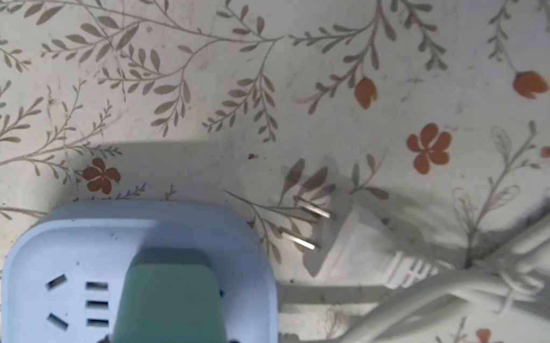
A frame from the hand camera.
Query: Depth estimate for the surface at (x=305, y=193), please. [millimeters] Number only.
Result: 153
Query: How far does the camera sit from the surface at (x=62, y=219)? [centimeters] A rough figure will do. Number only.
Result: 11
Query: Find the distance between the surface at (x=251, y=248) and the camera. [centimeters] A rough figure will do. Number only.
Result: 12
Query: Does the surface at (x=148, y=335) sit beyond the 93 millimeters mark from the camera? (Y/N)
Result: N
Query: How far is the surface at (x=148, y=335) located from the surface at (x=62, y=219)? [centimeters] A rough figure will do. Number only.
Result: 6
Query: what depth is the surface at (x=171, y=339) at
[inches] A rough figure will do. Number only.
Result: 3
